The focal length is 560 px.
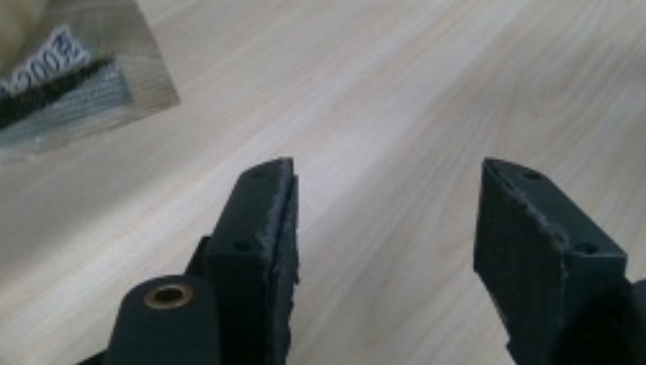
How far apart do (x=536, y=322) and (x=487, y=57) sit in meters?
0.19

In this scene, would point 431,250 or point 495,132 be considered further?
point 495,132

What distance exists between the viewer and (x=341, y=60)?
23.9 centimetres

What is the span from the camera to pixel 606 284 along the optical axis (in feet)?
0.24

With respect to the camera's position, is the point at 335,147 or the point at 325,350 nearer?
the point at 325,350

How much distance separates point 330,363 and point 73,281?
80 mm

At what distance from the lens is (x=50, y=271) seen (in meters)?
0.17

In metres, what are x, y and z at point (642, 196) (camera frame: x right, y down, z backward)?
(0.116, 0.005, -0.199)

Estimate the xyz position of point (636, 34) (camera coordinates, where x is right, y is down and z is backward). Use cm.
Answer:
(15.2, -7.2, -26.3)

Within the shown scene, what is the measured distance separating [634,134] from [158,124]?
18.7 cm

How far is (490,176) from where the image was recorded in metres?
0.10

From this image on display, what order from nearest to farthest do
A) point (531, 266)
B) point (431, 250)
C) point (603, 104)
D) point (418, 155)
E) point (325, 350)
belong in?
point (531, 266) → point (325, 350) → point (431, 250) → point (418, 155) → point (603, 104)

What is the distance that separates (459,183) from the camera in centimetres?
19.9

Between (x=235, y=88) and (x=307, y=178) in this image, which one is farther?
(x=235, y=88)

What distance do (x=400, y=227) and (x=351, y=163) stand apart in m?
0.03

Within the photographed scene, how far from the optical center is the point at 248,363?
0.08 m

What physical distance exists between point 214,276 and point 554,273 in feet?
0.15

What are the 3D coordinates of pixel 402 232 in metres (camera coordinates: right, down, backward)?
(0.027, 0.017, -0.185)

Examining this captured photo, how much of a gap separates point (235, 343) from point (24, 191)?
0.14 meters

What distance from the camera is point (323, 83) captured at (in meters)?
0.23

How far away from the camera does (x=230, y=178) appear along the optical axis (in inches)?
7.70

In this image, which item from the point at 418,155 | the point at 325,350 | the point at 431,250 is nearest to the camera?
the point at 325,350

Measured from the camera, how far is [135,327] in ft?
0.21
